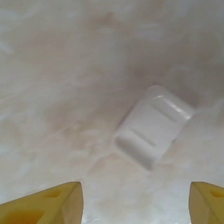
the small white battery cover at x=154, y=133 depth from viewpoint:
177mm.
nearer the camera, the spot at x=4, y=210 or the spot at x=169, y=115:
The spot at x=4, y=210.
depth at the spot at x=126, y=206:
183mm.
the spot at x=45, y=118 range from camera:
195mm.
